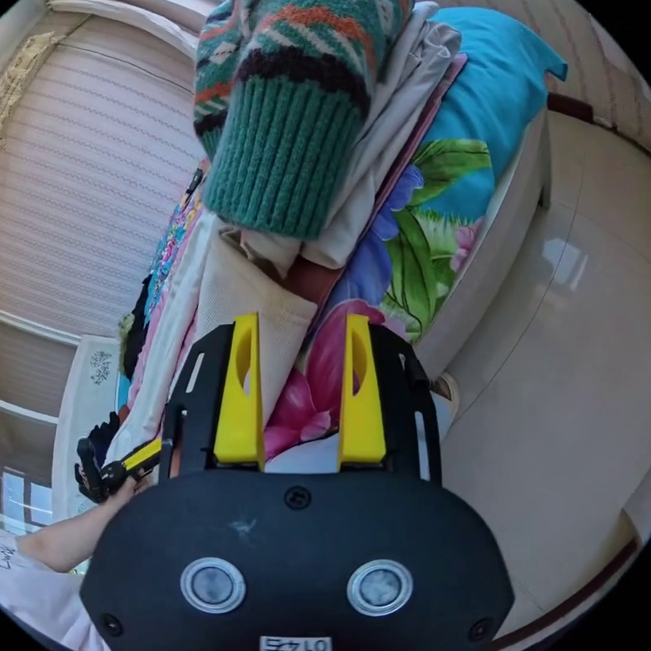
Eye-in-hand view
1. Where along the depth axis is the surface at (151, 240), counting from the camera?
Close to 137.9 centimeters.
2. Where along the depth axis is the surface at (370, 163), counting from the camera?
Close to 13.6 centimeters.
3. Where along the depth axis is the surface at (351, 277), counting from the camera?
Close to 18.0 centimeters.
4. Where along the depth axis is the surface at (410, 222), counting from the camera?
Close to 16.1 centimeters.
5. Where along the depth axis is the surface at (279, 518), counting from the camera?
Close to 4.1 centimeters.
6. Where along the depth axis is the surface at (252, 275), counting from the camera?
Close to 17.8 centimeters.
